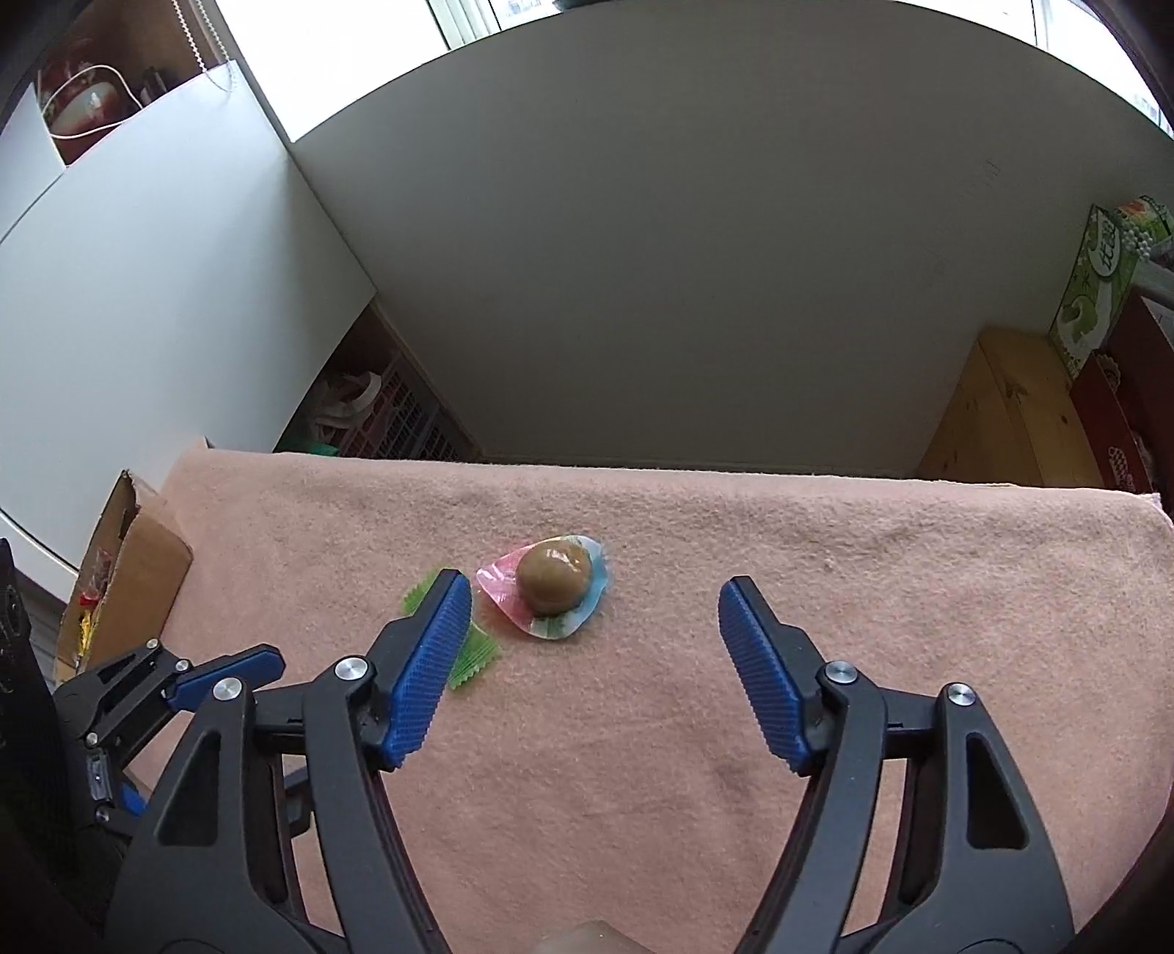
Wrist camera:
**For a two-finger grasp, how wide is the brown sweet (inches)?**
1.1

**How much distance separates the camera from the brown sweet (inches)?**
6.0

